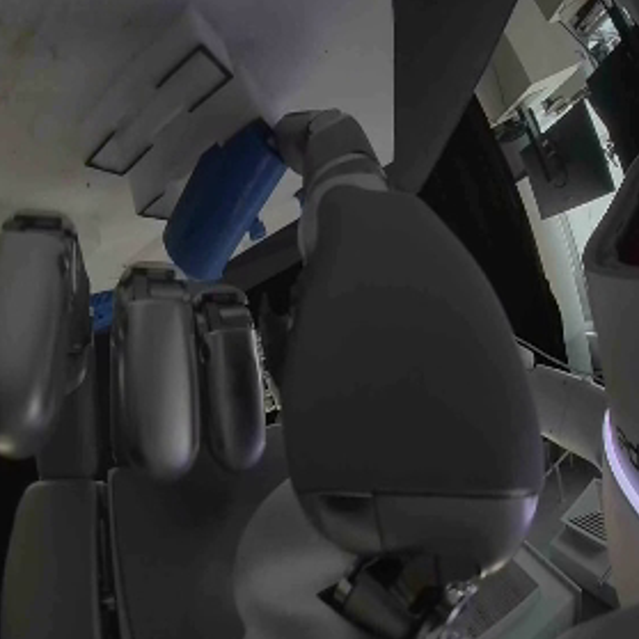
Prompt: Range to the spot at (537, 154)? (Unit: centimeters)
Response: 129.7 centimeters.

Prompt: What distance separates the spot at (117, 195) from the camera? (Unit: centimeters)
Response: 12.3 centimeters.

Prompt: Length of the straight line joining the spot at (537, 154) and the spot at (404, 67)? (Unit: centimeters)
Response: 166.2 centimeters.

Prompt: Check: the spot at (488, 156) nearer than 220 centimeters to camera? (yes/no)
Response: Yes.

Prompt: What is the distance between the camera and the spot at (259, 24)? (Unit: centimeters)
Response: 7.9 centimeters.

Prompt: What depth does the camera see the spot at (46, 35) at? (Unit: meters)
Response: 0.041 meters.

